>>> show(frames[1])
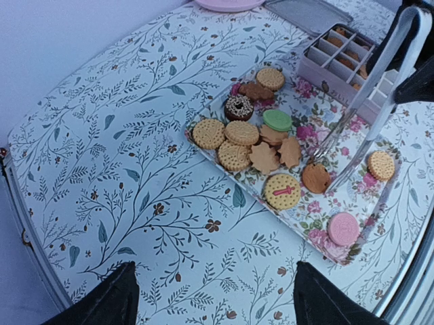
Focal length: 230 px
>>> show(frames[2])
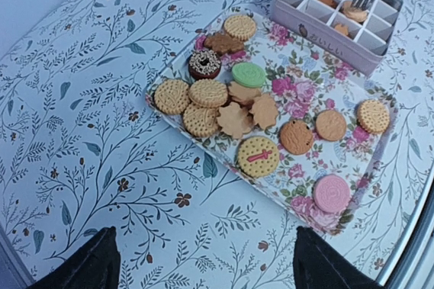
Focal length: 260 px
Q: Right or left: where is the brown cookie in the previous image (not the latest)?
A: Right
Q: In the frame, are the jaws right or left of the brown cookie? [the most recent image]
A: Left
